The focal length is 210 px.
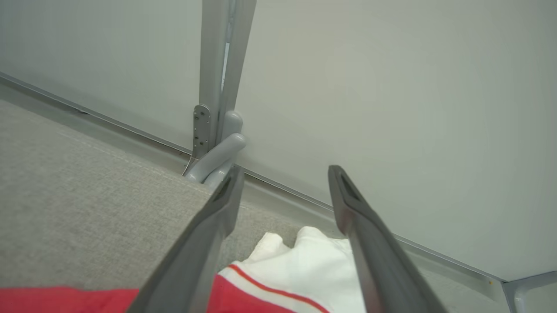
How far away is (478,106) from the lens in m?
0.303

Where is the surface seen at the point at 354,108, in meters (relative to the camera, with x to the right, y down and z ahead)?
(0.121, -0.074, 0.337)

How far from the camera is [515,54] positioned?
0.257m

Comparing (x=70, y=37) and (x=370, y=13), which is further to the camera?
(x=70, y=37)

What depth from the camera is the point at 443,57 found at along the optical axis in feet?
0.916

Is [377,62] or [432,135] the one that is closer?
[377,62]

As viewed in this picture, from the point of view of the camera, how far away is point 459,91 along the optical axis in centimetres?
29.8

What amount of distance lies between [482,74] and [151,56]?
0.493 m

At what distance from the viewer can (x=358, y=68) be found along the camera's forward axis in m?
0.304

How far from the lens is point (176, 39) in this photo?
32.4 cm

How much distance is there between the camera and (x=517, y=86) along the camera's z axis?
0.276 m

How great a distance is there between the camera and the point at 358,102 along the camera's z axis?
0.331 metres

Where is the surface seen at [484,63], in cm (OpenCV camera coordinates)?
(27.3, -12.2, 27.2)

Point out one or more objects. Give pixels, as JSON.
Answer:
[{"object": "grey metal post", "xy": [216, 81]}]

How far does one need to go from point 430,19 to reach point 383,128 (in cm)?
15.6

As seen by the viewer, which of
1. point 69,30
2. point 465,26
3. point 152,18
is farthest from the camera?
point 69,30

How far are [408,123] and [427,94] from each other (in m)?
0.050

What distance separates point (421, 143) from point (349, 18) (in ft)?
0.745
